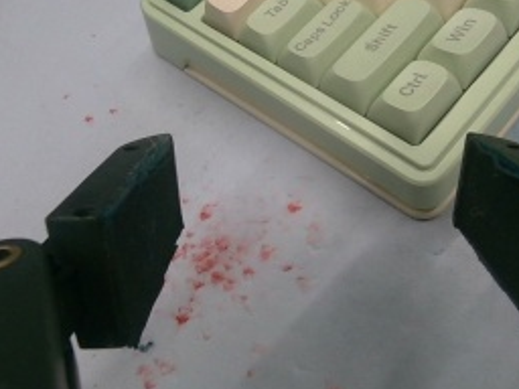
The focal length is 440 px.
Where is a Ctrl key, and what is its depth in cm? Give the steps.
Position in the image: (410, 106)
Endpoints: (390, 130), (443, 67)
Apparent size = √((443 - 390)² + (130 - 67)²) = 82 px
True size ≈ 2.3 cm
Depth = focal length · true size / apparent size = 440 · 2.3 / 82 = 12.3 cm
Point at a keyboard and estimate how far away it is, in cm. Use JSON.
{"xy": [386, 49], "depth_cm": 13.0}
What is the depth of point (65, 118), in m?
0.200
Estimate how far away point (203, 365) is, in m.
0.131
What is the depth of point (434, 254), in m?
0.129
